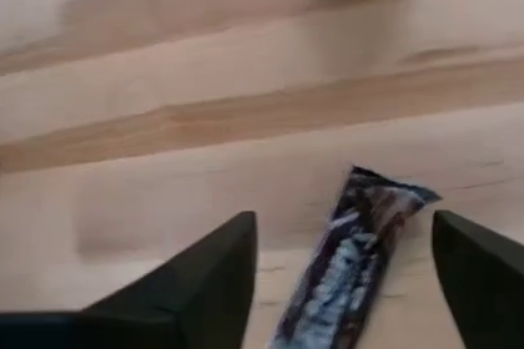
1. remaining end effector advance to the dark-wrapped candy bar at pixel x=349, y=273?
0.025 m.
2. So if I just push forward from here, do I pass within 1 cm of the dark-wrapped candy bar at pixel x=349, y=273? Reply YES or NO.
NO.
